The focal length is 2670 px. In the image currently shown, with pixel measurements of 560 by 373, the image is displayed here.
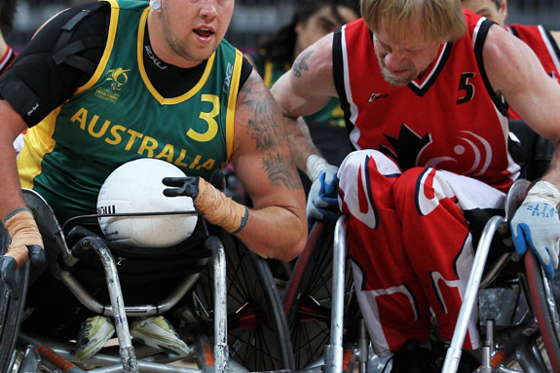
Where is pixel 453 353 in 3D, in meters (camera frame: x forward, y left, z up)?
(7.42, -0.48, -0.46)

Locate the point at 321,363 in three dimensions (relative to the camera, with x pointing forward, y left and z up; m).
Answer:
(8.73, -0.14, -0.58)

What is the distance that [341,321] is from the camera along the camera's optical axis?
25.5 ft

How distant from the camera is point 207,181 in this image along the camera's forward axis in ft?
26.5

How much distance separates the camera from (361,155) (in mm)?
7888

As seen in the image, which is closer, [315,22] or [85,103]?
[85,103]

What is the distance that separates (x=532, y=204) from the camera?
7660 mm

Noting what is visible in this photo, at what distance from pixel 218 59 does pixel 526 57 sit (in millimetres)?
928

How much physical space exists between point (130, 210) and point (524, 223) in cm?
112

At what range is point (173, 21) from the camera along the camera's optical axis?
7758mm

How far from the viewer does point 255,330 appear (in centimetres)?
811

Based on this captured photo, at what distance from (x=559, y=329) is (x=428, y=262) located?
1.47 ft

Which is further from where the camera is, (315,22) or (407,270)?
(315,22)

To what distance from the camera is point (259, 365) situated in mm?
8097

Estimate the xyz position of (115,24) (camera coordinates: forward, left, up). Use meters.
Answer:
(7.88, 0.48, 0.48)

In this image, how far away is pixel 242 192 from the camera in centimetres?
1420

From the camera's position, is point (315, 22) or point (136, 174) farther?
point (315, 22)

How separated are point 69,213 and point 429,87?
1.15 metres

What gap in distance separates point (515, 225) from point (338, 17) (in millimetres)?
5699

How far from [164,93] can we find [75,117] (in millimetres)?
271

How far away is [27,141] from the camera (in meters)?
8.34
